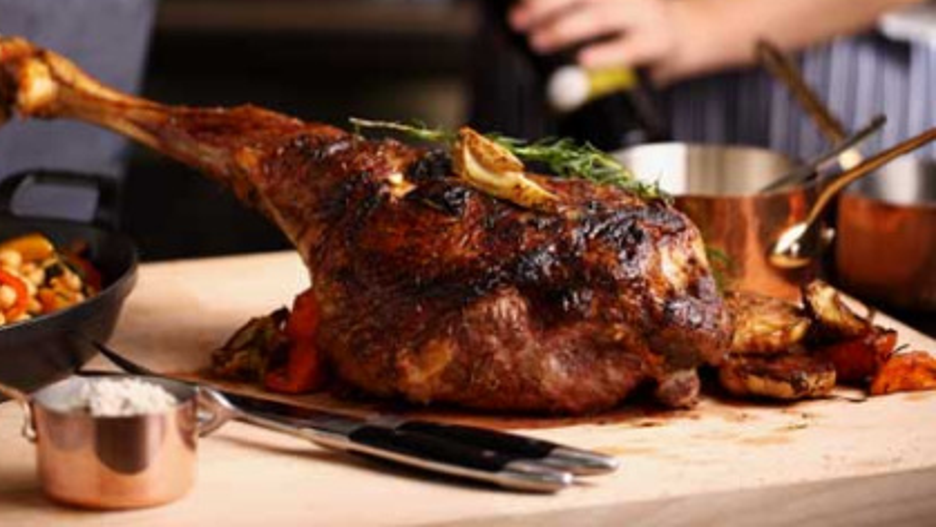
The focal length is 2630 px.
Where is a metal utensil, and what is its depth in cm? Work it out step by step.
Location: (414, 443)
Edge pixels: (97, 345), (610, 470)
Apparent size = sqrt((610 - 97)^2 + (470 - 345)^2) = 528 px
True size: about 24.6 cm
Depth = focal length * true size / apparent size = 2630 * 24.6 / 528 = 122.5 cm
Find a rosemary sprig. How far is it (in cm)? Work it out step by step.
Location: (539, 155)
Edge pixels: (351, 119), (669, 197)
Apparent size = sqrt((669 - 351)^2 + (197 - 119)^2) = 327 px
True size: about 17.4 cm
Depth = focal length * true size / apparent size = 2630 * 17.4 / 327 = 139.9 cm
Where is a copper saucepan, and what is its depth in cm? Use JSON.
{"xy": [106, 438], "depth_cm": 117.4}
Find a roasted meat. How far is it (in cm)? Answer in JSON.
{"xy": [423, 251], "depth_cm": 130.7}
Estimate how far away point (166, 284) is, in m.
1.520
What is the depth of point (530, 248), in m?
1.295
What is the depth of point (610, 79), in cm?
183.6
